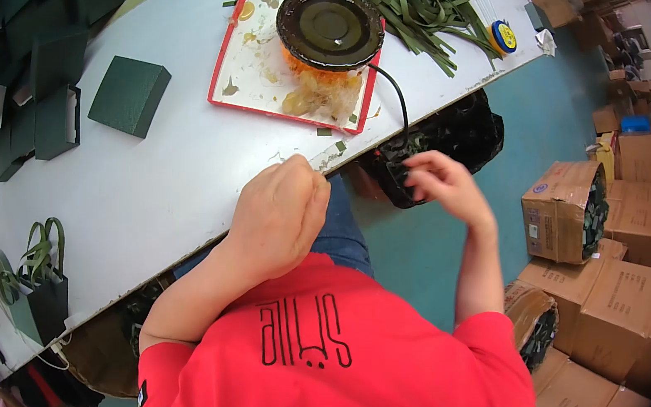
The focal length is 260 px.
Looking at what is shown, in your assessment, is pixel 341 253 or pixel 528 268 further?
pixel 528 268

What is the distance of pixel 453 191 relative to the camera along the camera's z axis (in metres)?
0.318

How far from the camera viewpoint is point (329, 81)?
26.0cm

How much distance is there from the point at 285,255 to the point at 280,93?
20.3 cm

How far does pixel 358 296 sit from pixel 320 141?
0.189 metres

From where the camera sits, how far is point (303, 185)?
0.609 feet

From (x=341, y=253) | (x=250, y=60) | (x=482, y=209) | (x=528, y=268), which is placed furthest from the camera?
(x=528, y=268)

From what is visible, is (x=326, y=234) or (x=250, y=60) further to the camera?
(x=326, y=234)

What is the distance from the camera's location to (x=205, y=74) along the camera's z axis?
0.272 metres

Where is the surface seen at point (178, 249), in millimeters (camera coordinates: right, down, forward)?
(-187, 60, 284)

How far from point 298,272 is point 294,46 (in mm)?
284

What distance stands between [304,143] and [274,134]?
0.039 metres

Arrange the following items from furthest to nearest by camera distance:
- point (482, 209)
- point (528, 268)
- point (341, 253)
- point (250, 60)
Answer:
point (528, 268)
point (341, 253)
point (482, 209)
point (250, 60)

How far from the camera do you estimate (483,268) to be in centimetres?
31.5

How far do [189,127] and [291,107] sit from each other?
0.130 meters

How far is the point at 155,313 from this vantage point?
0.244 metres

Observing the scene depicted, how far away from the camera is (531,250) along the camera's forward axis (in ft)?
4.420

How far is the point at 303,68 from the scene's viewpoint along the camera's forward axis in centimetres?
24.8

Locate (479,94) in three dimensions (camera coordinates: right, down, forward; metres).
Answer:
(0.541, -0.372, 0.713)

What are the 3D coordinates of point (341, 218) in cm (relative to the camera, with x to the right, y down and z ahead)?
(2.9, 2.7, 47.7)

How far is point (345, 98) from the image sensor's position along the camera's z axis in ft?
0.879

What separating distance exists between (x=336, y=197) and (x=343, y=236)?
0.254 feet
